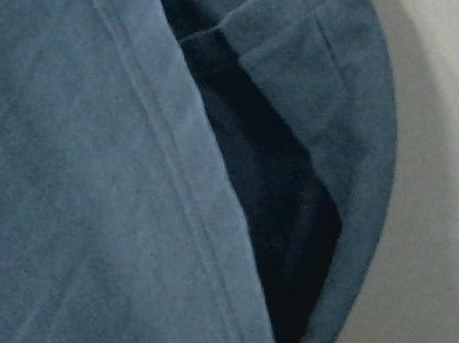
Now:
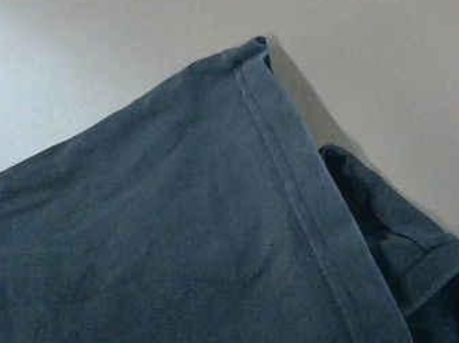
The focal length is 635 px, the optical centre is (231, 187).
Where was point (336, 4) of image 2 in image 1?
out of view
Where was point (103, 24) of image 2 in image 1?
out of view
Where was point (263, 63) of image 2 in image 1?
out of view
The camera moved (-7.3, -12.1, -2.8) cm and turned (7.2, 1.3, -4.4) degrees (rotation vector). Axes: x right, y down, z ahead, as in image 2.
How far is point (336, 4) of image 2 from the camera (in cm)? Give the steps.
Match in image 1: out of view, so can't triangulate
Depth: about 32.2 cm
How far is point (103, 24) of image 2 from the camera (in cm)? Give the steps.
Match in image 1: out of view, so can't triangulate
Depth: about 36.0 cm
